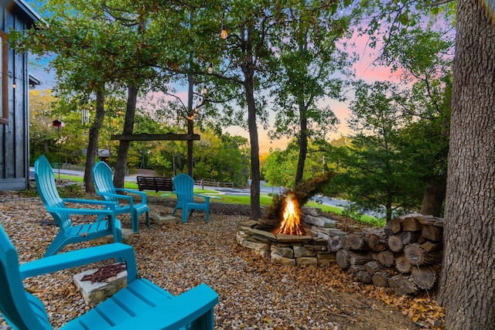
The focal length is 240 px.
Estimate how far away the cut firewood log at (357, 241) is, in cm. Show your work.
Edges: (348, 243), (367, 243)
True size ≈ 21.6 cm
Size in pixels = 367 - 348 = 19 px
Distance = focal length * true size / size in pixels = 240 * 21.6 / 19 = 272.8 cm
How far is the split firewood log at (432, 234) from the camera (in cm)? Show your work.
Edges: (421, 233), (442, 233)
True size ≈ 19.4 cm
Size in pixels = 442 - 421 = 21 px
Distance = focal length * true size / size in pixels = 240 * 19.4 / 21 = 221.7 cm
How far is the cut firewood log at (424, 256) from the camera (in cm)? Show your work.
Edges: (403, 250), (440, 260)
True size ≈ 35.1 cm
Size in pixels = sqrt((440 - 403)^2 + (260 - 250)^2) = 38 px
Distance = focal length * true size / size in pixels = 240 * 35.1 / 38 = 221.7 cm
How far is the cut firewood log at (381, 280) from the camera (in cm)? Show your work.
Edges: (371, 277), (389, 277)
True size ≈ 17.4 cm
Size in pixels = 389 - 371 = 18 px
Distance = focal length * true size / size in pixels = 240 * 17.4 / 18 = 232.0 cm
